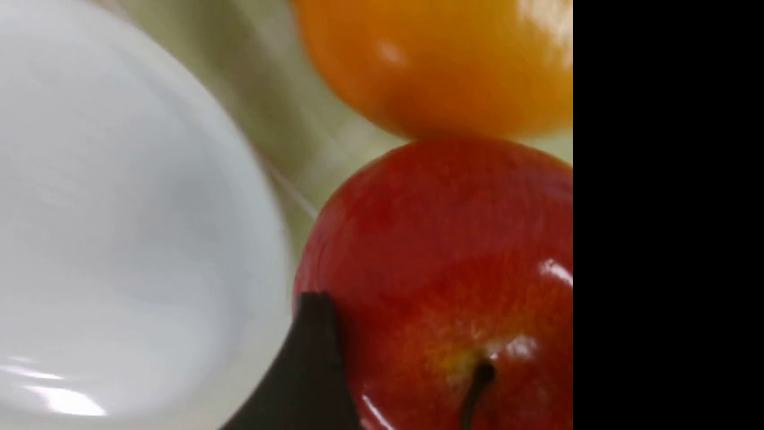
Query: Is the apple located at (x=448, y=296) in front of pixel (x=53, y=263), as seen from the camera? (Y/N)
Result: Y.
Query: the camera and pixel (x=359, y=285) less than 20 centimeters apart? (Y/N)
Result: Y.
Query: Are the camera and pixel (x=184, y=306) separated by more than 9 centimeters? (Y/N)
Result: Y.
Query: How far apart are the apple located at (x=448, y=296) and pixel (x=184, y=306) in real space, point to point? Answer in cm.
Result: Around 13.4 centimeters.
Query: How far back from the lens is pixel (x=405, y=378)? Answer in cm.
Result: Around 9.9 centimeters.
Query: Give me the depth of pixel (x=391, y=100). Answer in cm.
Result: Around 14.7 centimeters.
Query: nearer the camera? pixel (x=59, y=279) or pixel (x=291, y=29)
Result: Pixel (x=291, y=29).
